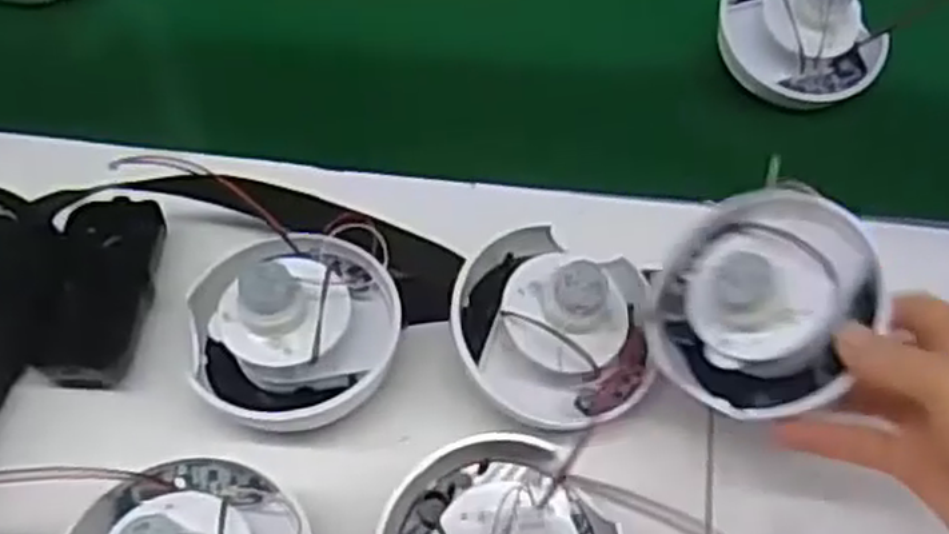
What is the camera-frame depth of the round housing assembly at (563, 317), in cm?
49.9
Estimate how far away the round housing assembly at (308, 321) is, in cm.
49.3
